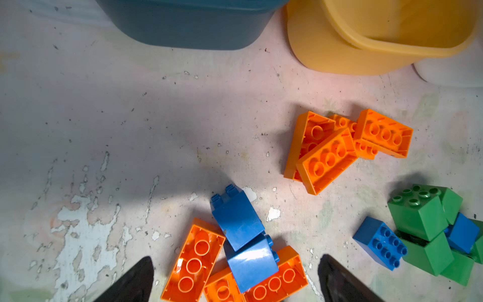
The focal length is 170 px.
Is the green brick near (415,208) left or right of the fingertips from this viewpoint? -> right
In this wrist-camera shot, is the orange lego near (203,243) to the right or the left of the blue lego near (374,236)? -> left
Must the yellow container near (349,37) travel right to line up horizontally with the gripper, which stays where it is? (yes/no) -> No
